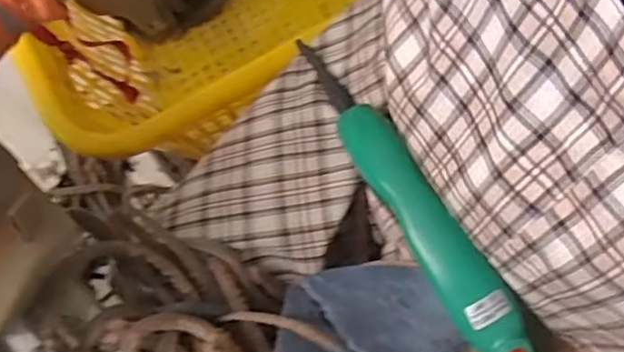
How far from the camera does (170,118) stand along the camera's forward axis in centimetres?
62.4

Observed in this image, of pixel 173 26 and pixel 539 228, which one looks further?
pixel 173 26

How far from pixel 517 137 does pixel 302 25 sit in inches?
32.81

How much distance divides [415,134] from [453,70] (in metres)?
0.05

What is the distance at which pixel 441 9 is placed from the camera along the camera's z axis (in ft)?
1.05

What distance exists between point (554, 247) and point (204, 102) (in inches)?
16.01

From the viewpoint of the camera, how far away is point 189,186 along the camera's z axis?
1.699 feet

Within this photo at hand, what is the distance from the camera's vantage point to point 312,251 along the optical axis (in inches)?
19.11

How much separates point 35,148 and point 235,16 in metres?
0.38

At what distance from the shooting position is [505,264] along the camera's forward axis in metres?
0.34

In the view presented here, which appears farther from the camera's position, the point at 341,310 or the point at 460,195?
the point at 341,310

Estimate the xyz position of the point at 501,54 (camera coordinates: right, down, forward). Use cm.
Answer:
(8.6, -5.5, 28.7)

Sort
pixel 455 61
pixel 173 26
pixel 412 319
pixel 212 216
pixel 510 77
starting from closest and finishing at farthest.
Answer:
pixel 510 77 → pixel 455 61 → pixel 412 319 → pixel 212 216 → pixel 173 26

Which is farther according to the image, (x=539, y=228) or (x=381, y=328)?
(x=381, y=328)

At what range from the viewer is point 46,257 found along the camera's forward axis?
388mm

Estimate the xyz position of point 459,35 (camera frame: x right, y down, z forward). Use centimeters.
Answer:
(7.3, -7.0, 31.3)

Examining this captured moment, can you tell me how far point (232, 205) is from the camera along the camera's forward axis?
0.49 meters

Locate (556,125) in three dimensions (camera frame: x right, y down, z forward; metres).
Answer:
(0.108, -0.022, 0.278)

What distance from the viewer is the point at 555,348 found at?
0.42m

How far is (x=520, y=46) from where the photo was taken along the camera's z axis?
10.85 inches

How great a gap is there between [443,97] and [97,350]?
283 millimetres

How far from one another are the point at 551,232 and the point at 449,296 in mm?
120

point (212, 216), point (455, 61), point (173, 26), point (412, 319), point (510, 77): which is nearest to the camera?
point (510, 77)
